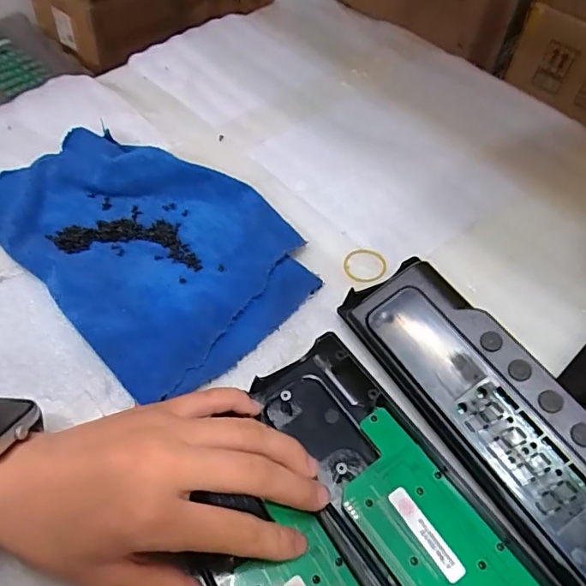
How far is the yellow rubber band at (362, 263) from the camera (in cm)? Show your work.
Endpoints: (342, 265), (387, 265)
Physical size ~ 3.2 cm
Size in pixels = 387 - 342 = 45 px
Focal length ~ 500 px
Depth = focal length * physical size / size in pixels = 500 * 3.2 / 45 = 35.6 cm
